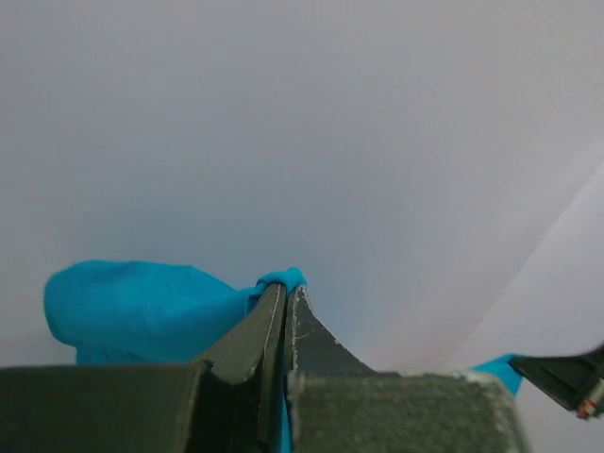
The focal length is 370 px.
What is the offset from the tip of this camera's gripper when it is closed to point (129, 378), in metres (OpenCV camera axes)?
(-0.008, -0.011, -0.115)

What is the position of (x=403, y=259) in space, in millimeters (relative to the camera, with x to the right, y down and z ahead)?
(171, 53, 660)

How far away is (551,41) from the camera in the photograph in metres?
0.559

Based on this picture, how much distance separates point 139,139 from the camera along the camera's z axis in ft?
1.215

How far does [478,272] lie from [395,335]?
9.12 inches

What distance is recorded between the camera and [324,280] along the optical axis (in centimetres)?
59.6

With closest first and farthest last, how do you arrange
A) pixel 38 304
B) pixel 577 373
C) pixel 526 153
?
pixel 38 304 → pixel 577 373 → pixel 526 153

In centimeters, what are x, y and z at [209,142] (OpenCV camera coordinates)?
(-10.9, -9.5, 40.2)

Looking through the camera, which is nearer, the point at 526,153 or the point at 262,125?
the point at 262,125

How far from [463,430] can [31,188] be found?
428mm

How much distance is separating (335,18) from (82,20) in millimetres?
245

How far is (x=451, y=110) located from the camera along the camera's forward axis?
0.534 m

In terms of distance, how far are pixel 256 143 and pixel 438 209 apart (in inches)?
14.08

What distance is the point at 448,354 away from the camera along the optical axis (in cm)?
95.5

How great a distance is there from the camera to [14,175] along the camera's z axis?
0.338 metres

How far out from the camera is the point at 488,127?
589 millimetres

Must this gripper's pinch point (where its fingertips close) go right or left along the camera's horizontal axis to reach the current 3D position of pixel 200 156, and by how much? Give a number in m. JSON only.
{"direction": "left", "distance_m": 0.111}

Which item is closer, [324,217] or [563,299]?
[324,217]

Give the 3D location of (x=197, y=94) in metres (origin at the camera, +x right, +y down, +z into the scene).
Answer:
(-0.113, -0.138, 0.374)

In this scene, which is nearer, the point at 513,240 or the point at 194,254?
the point at 194,254

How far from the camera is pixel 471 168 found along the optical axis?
0.617 metres

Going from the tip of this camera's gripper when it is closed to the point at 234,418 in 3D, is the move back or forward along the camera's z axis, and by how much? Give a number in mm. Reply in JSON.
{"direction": "back", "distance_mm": 97}

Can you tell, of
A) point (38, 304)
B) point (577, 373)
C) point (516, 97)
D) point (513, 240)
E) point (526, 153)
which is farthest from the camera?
point (513, 240)

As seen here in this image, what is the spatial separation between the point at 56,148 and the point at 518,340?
97.5 cm

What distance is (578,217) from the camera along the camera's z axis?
0.828 m

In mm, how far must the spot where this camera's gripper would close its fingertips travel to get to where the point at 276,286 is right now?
13

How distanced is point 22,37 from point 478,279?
85.6 centimetres
